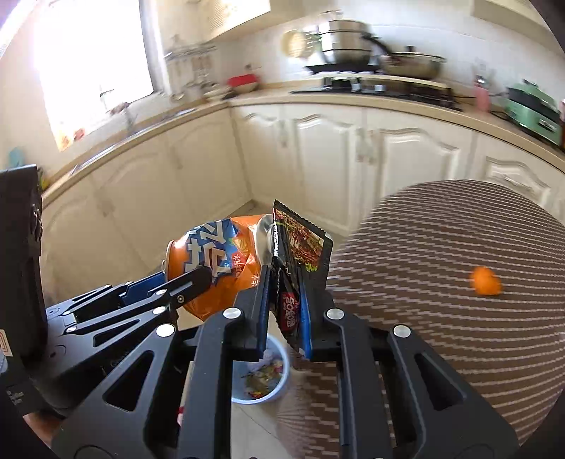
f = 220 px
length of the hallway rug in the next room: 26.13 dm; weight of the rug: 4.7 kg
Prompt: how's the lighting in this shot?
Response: it's bright, with the window at the upper left blown out to white.

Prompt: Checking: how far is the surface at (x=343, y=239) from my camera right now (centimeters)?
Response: About 113.6 centimeters.

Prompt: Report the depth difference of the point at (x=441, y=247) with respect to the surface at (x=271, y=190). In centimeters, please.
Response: About -114.4 centimeters.

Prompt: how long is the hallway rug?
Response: 26.13 dm

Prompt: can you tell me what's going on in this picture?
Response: a black gripper is in a kitchen with cream cabinets, with a shiny orange and blue packet by its fingers and a striped brown surface on the right.

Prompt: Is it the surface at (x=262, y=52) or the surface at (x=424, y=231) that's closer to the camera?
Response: The surface at (x=424, y=231).

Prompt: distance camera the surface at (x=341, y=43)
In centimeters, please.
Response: About 73.9 centimeters.

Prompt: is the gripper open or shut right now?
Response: looks closed or nearly closed

